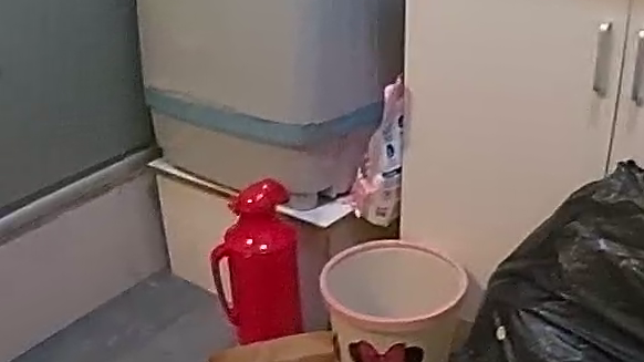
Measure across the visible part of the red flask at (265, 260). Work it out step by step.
Actual span ~ 14.8 cm
Endpoints: (209, 265), (299, 258)
Span in the image = sqrt((299 - 209)**2 + (265 - 258)**2) = 90 px
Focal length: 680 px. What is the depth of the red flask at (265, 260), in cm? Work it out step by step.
Depth = focal length * actual span / span in the image = 680 * 14.8 / 90 = 111.8 cm
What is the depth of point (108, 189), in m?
1.311
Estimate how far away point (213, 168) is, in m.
1.236
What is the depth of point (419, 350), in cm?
104.3
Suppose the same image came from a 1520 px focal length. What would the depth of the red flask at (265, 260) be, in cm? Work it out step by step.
Depth = focal length * actual span / span in the image = 1520 * 14.8 / 90 = 250.0 cm
